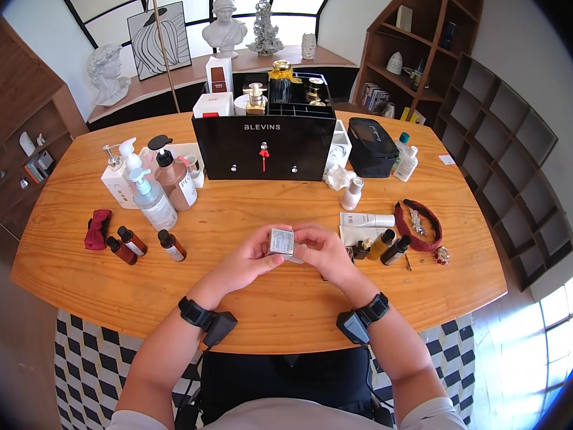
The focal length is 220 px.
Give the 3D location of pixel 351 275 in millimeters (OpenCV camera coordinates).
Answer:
(103, 96, 331)

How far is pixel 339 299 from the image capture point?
41.2 cm

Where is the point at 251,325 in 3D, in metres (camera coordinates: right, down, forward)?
(-0.062, 0.206, 0.371)

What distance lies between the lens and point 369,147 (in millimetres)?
530

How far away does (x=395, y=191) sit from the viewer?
1.891 ft

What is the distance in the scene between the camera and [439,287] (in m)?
0.43

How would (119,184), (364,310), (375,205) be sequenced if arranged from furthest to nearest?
(375,205) > (119,184) > (364,310)

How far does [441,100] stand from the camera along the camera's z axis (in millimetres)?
1670

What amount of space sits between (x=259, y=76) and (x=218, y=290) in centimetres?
53.3

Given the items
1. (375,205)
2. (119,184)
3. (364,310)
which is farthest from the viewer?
(375,205)

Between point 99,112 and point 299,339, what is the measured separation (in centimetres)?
228.3

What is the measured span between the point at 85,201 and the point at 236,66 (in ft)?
7.08

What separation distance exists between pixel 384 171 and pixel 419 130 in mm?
427

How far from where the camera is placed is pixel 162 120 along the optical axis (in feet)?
2.44

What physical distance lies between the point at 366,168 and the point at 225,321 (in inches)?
20.00

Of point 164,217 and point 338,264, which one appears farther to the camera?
point 164,217

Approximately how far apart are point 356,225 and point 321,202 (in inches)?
4.11

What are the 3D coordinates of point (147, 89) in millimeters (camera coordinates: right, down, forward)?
(-1208, -1116, 1425)

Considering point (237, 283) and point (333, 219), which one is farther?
point (333, 219)

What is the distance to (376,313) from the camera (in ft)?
1.05

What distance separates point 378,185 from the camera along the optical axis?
1.929 ft

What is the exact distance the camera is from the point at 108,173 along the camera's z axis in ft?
1.28
